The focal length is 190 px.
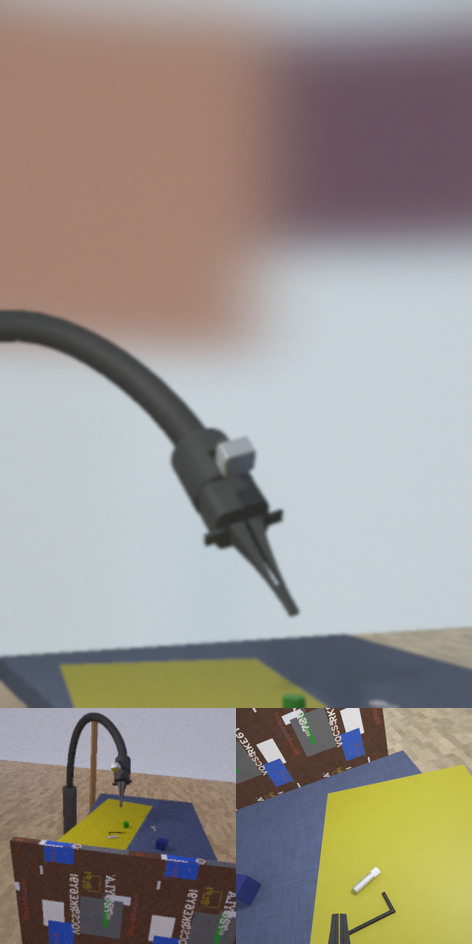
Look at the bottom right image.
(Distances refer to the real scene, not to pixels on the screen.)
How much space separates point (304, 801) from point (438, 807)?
27.3cm

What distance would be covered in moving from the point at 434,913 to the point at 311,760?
0.549 meters

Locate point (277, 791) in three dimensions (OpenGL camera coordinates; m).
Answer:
(-0.279, 0.124, -0.671)

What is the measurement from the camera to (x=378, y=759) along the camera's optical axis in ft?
1.489

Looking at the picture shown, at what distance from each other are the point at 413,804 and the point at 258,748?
48.1cm

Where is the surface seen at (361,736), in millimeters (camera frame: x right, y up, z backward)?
(24, 277, -593)

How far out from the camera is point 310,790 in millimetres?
447

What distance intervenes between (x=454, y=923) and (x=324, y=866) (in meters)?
0.186

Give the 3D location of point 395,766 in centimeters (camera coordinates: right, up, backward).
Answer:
(9.0, 13.0, -42.3)

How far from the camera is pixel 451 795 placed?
1.098 ft

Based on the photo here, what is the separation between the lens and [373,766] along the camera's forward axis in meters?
0.444

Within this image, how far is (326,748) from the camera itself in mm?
596

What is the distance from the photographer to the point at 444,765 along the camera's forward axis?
145.6 centimetres

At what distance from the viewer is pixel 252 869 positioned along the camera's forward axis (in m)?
0.339

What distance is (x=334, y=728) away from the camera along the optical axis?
1.829 ft

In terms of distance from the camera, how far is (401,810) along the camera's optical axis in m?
0.339
